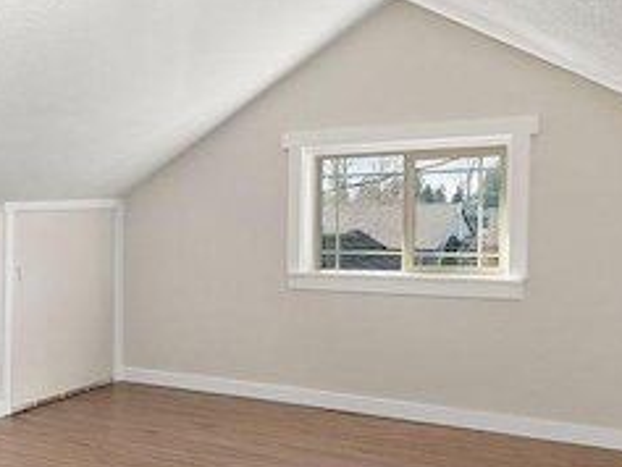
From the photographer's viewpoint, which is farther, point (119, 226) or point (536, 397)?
point (119, 226)

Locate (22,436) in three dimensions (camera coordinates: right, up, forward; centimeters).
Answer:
(-156, -110, 431)

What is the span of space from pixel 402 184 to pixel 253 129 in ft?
3.38

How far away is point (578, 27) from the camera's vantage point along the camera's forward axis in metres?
1.84

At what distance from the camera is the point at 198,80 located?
15.2 feet

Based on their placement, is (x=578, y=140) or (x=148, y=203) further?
(x=148, y=203)

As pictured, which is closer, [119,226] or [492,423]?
[492,423]

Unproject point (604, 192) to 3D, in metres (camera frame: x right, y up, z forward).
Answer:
(1.48, 0.22, 4.70)

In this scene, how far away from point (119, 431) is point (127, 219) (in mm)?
1780

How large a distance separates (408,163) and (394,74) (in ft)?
1.78

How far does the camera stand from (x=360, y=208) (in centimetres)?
541

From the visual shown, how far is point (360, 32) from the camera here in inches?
205

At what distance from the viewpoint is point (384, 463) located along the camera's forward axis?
4189 mm

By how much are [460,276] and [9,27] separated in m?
2.95

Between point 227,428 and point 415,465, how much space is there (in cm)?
109

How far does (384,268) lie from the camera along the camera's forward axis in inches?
210

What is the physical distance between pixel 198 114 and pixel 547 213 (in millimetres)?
2059

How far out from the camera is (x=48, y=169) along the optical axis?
4.62m

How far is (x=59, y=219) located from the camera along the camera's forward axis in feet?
17.0

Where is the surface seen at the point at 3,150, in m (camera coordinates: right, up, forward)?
(-1.59, 0.43, 4.09)

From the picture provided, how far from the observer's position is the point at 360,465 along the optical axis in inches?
162
